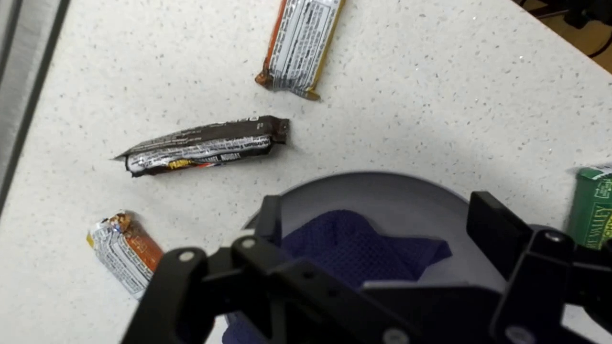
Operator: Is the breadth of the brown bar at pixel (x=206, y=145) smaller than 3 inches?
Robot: Yep
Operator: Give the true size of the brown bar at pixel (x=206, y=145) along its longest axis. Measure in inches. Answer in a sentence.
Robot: A ruler laid along the brown bar at pixel (x=206, y=145) would read about 5.1 inches.
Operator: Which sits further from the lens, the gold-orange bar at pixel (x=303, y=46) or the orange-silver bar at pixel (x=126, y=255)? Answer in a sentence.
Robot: Out of the orange-silver bar at pixel (x=126, y=255) and the gold-orange bar at pixel (x=303, y=46), the one further from the camera is the orange-silver bar.
